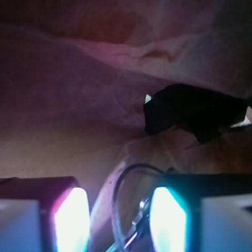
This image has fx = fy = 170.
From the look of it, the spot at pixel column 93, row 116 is 83 mm from the camera.
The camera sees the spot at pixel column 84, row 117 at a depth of 81 mm.
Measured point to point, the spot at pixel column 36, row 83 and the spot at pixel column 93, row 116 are 28 mm apart.
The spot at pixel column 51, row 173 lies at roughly 69 mm from the camera.
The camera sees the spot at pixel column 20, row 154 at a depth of 66 mm.
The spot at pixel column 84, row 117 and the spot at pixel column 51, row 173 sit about 29 mm from each other.
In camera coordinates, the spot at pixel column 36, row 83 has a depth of 67 mm.
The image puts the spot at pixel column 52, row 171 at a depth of 69 mm.
